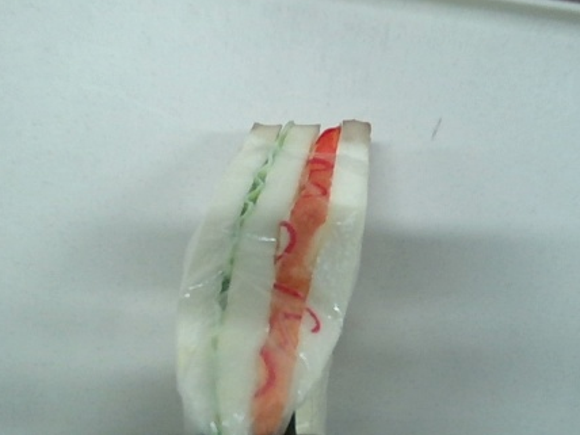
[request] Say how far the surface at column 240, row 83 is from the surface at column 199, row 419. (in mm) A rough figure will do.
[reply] 147 millimetres
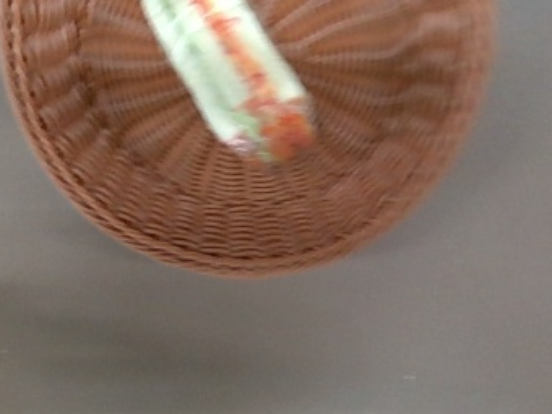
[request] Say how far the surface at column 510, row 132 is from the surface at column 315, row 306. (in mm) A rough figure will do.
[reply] 194 millimetres
